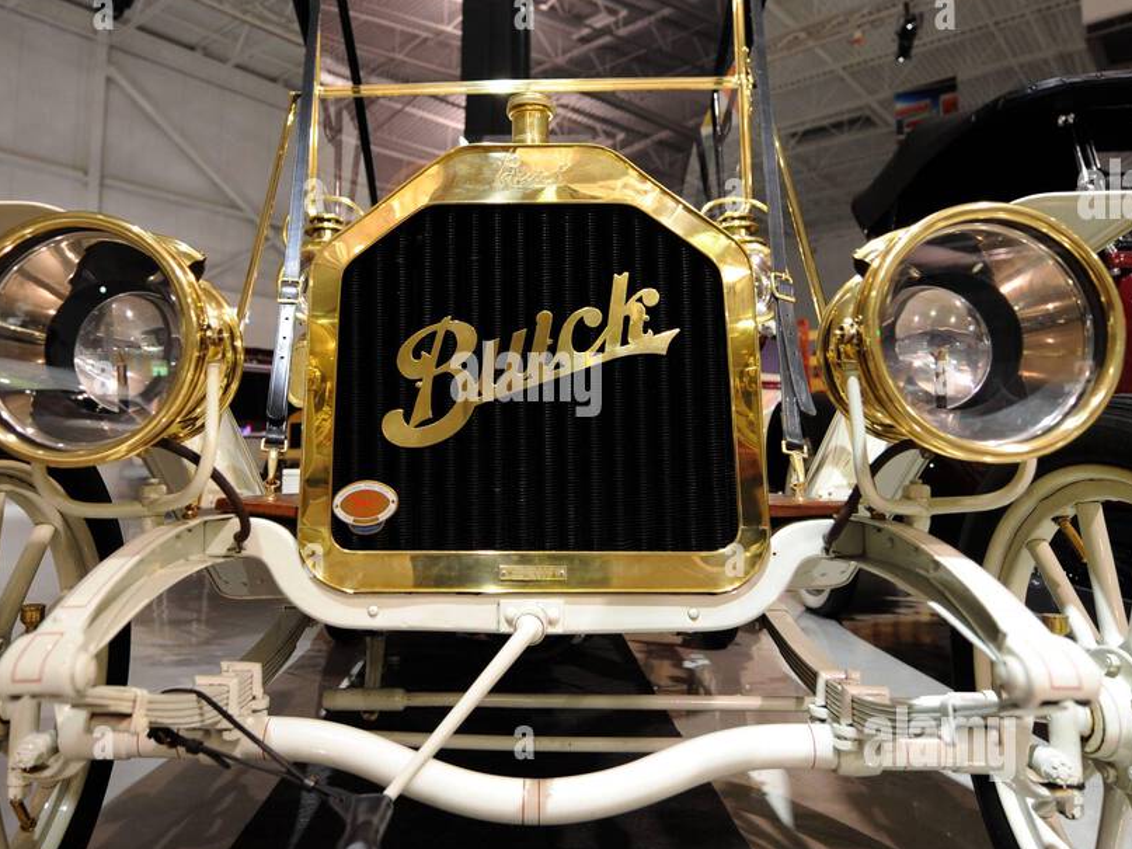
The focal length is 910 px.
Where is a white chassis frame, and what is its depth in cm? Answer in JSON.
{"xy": [594, 794], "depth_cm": 102.6}
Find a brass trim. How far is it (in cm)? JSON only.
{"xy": [528, 570], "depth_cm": 123.2}
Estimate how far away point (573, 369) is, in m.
1.240
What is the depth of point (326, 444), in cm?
124.5
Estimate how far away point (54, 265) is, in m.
1.155
